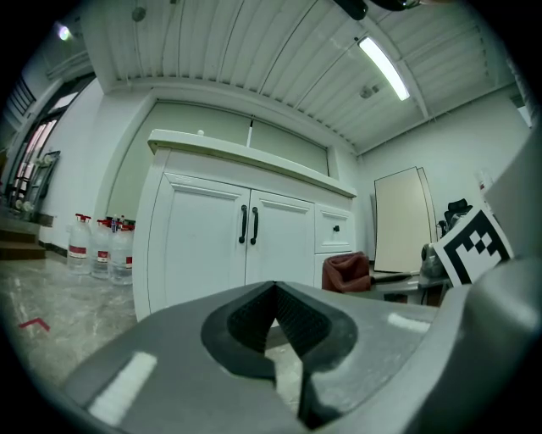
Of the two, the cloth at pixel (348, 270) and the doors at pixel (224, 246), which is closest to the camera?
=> cloth
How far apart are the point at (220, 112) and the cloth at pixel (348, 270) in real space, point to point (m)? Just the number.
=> 2.56
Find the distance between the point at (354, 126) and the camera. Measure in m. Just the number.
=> 2.08
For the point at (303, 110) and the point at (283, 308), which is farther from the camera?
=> point at (303, 110)
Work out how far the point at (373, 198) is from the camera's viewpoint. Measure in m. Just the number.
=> 2.27
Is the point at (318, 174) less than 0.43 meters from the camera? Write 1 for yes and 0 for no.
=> 0
